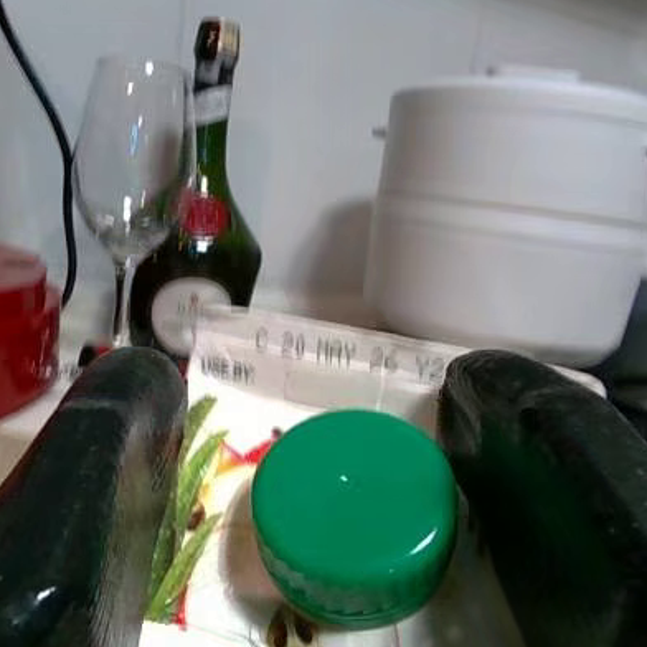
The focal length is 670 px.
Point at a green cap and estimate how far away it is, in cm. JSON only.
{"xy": [354, 514], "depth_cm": 8.2}
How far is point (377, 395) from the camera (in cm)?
11.3
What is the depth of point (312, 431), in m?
0.095
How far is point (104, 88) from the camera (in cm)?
41.1
